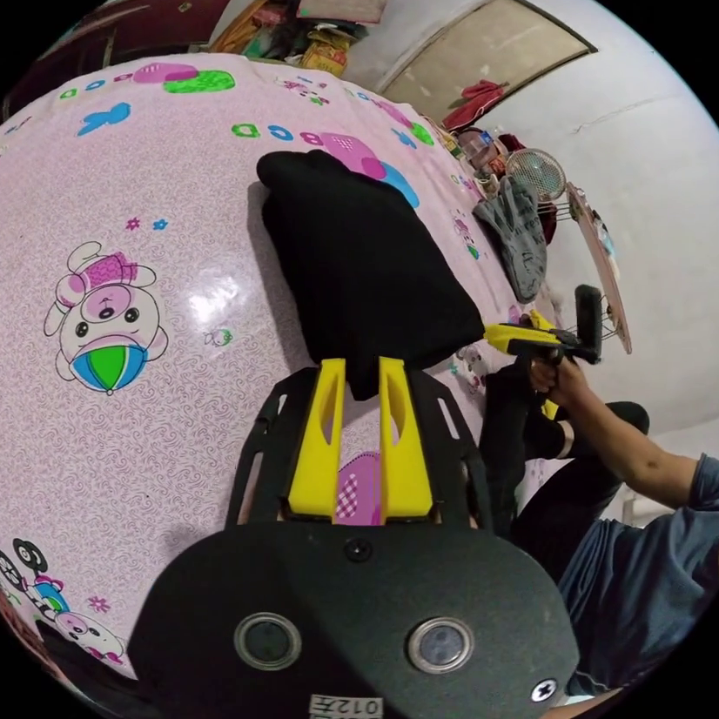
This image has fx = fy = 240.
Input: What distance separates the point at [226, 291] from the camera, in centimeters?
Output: 23.2 centimeters
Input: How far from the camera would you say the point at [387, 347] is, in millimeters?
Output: 231 millimeters
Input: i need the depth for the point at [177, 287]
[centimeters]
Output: 20.0 centimeters
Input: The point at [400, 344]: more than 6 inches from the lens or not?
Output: yes
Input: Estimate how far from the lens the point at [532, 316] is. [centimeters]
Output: 72.2 centimeters
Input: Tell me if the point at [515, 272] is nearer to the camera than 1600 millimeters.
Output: yes
